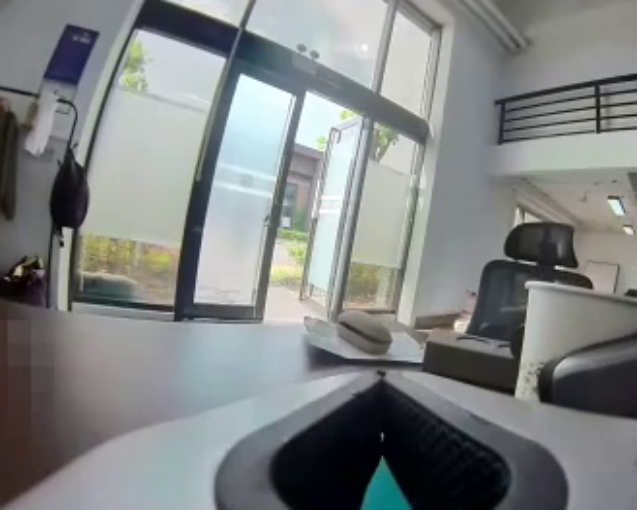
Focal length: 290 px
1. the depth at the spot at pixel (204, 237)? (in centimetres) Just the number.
264.2
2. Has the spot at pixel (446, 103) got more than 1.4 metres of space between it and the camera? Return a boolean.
true
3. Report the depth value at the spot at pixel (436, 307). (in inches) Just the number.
144.7
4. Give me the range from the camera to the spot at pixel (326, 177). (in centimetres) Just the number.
348.8
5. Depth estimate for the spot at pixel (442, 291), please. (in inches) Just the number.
145.0
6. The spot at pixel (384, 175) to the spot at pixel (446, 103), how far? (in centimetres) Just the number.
132.7
